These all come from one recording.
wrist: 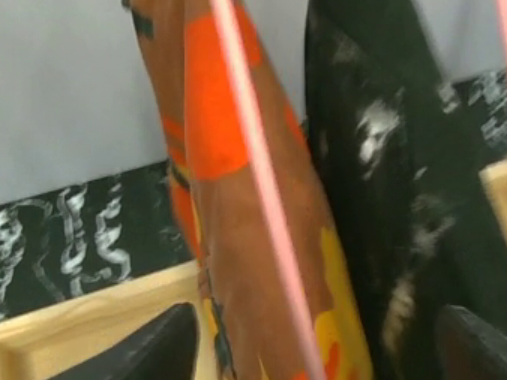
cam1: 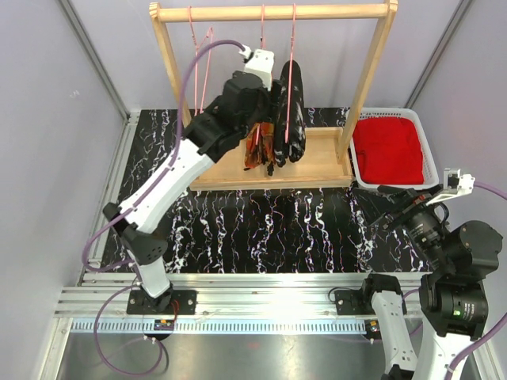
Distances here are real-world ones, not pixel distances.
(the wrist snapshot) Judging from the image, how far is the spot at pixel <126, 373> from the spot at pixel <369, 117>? They're about 182 millimetres apart.
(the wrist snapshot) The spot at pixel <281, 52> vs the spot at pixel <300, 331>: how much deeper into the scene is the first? 402 millimetres, approximately.
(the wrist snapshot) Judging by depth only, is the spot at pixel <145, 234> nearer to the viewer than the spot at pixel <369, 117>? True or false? False.
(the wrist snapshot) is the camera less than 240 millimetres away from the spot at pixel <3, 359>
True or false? False.
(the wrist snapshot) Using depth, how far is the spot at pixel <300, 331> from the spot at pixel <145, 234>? Close to 459 millimetres.
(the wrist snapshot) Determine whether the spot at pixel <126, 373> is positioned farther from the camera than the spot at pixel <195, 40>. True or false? False.
